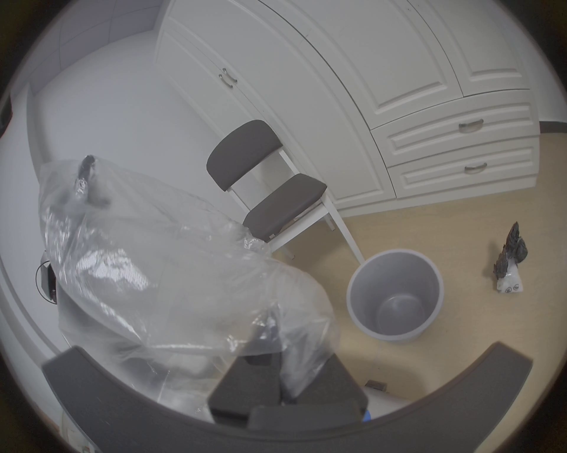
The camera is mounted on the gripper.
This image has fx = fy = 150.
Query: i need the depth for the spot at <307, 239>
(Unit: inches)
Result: 41.8 inches.
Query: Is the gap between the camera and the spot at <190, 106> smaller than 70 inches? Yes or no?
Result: Yes.
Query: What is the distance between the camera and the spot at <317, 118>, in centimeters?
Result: 57.1 centimeters.
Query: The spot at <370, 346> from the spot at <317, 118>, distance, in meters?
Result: 0.899 meters.
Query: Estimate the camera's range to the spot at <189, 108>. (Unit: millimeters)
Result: 788 millimeters.
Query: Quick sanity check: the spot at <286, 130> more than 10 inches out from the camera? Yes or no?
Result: Yes.
